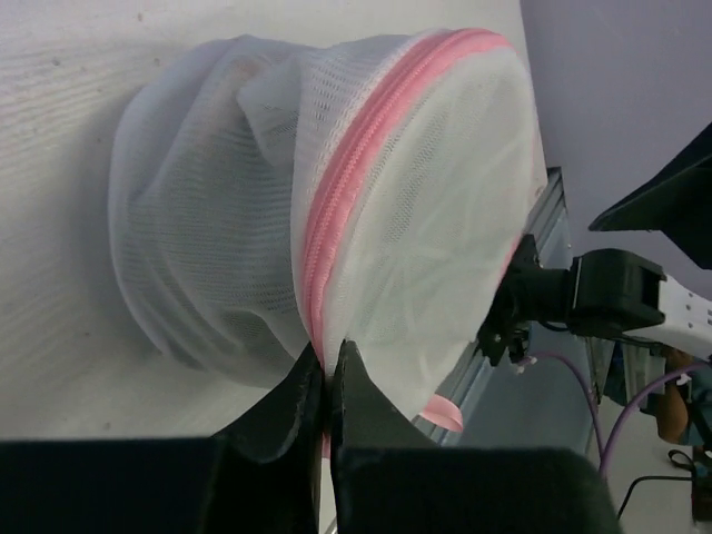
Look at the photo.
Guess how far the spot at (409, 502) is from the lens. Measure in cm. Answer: It's about 3.0 centimetres away.
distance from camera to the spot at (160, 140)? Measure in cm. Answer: 18.6 centimetres or so.
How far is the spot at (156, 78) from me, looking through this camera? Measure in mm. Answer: Estimated at 193 millimetres.
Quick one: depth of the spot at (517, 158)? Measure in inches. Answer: It's roughly 7.3 inches from the lens.
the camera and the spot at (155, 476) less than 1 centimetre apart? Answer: No
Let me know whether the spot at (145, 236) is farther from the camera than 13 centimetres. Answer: Yes
